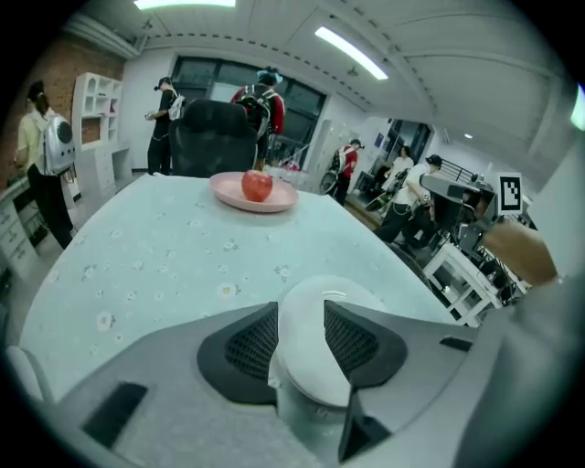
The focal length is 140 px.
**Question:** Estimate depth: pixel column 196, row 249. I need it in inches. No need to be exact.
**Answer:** 7

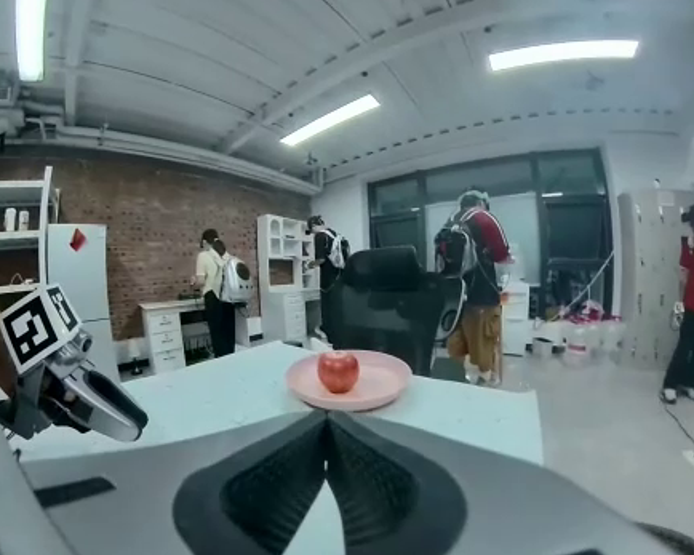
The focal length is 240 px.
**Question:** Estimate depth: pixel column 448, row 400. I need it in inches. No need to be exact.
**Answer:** 15

